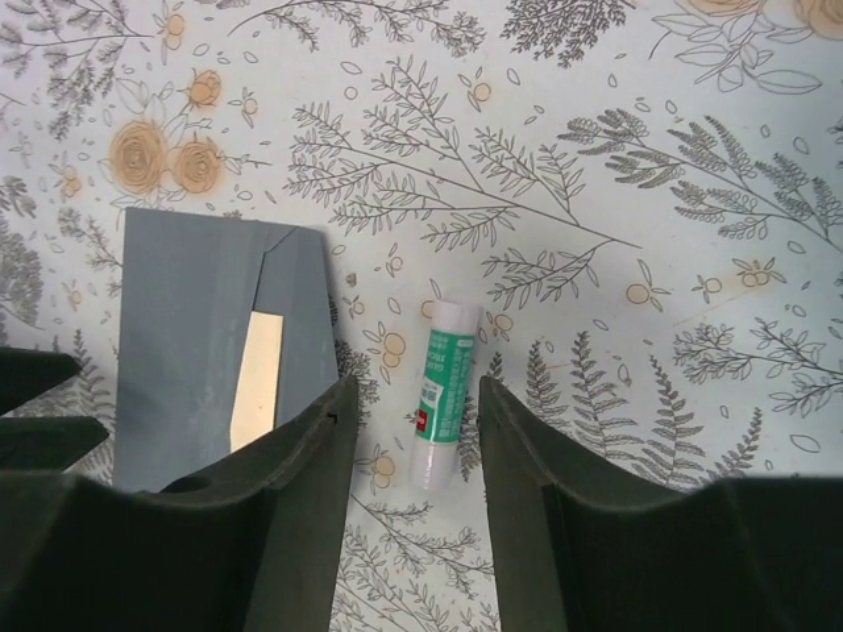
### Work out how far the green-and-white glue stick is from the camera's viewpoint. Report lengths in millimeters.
216

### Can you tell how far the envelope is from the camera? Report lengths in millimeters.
274

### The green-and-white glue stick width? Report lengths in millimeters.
19

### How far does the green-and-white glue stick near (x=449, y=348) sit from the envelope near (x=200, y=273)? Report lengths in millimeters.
146

